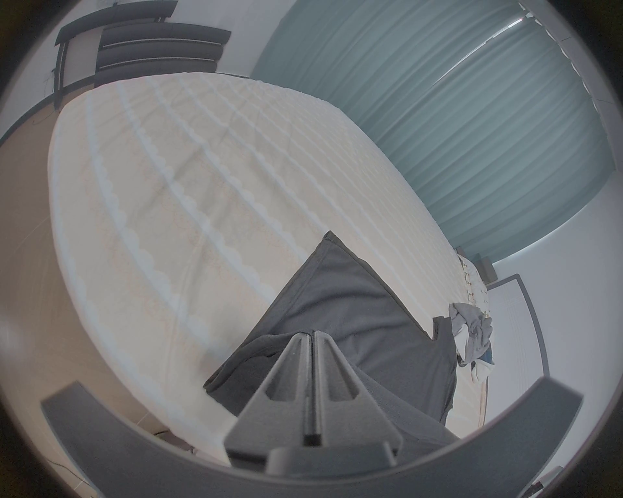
What's the depth of the spot at (266, 198) in this frame in inches? Leave out the unit.
9.6
Tell me the distance from the camera to the spot at (413, 253). (Unit: inches) Leave out the unit.
19.5
Looking at this photo, is the spot at (292, 161) or the spot at (391, 106) farther from where the picture was taken?
spot at (391, 106)
In terms of distance to the camera, which is greater: the spot at (324, 251) or the spot at (346, 220)?
spot at (346, 220)
Compute the depth of the spot at (302, 299) in camera coordinates. (Unit: inches) Leave out the unit.
7.9
Based on this photo, what's the distance between the spot at (266, 198) and the spot at (324, 251) in inches? Leave out the unit.
4.7
